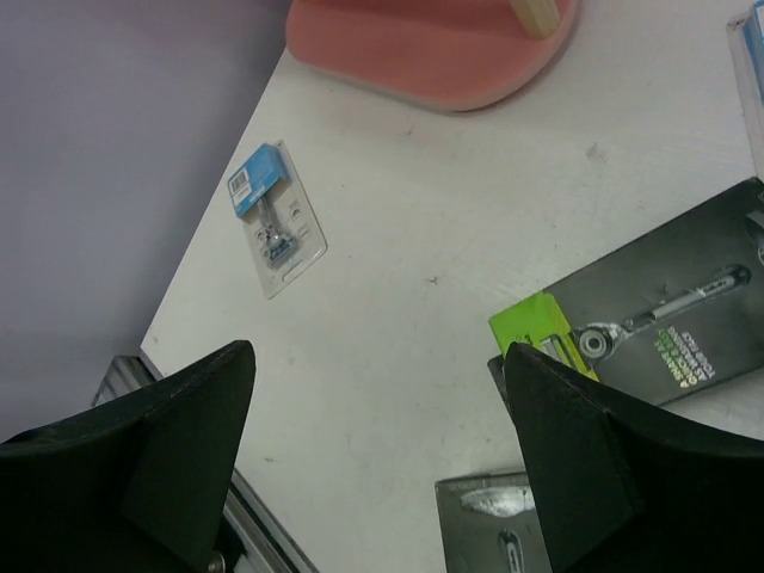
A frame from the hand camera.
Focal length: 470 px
Suppose a half-photo thumbnail must exclude the box at pixel column 659, row 321. Which half, left or right, should it show? Return JSON.
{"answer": "left"}
Does the box at pixel column 659, row 321 appear somewhere other than left of the photo's centre? Return JSON.
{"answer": "yes"}
